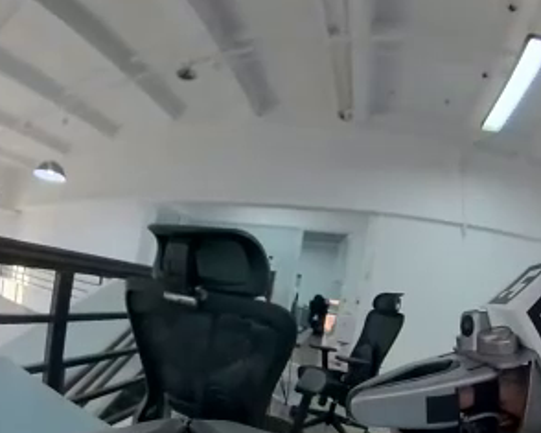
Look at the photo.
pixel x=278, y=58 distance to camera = 130 inches
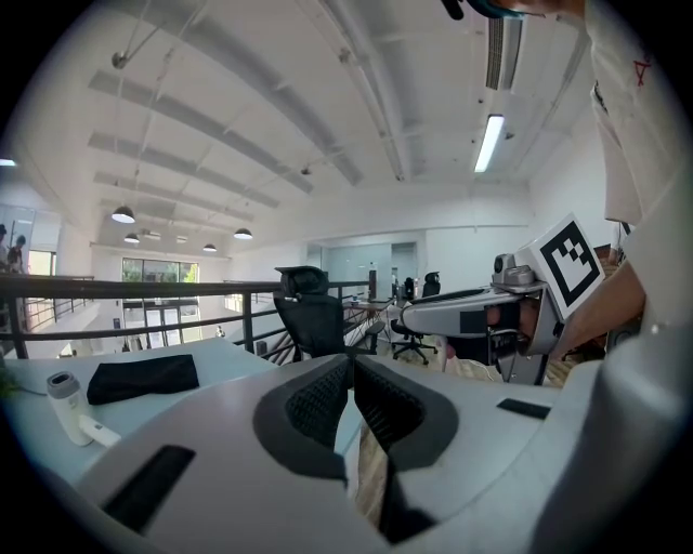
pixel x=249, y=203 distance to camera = 179 inches
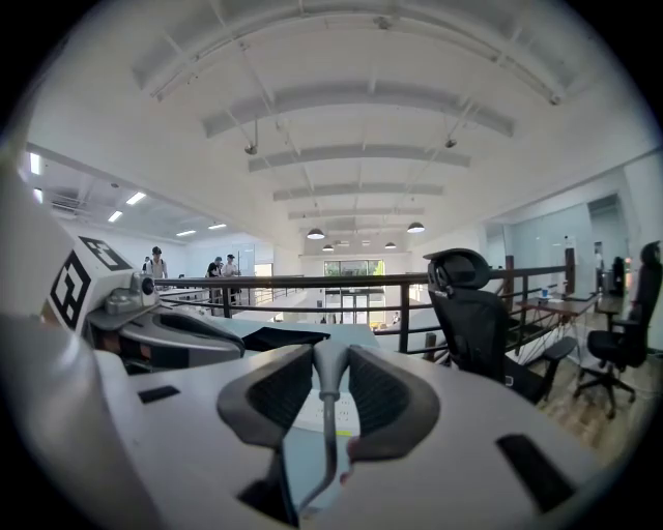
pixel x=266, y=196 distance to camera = 174 inches
